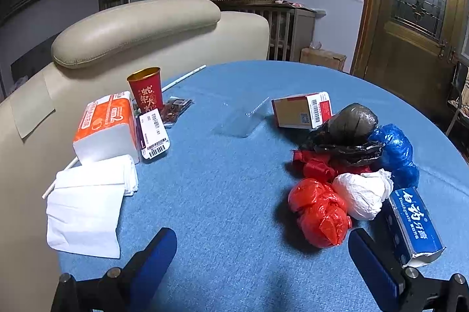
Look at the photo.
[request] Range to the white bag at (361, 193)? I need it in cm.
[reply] 17.9 centimetres, roughly.
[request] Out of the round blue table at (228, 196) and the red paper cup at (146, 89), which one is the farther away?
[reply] The red paper cup, by depth.
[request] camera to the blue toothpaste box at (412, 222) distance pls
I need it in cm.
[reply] Roughly 16.1 centimetres.
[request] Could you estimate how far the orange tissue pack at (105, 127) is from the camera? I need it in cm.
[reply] 19.6 centimetres or so.
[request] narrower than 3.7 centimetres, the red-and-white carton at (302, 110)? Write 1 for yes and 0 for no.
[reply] 0
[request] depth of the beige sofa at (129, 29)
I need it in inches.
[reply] Estimated at 11.7 inches.
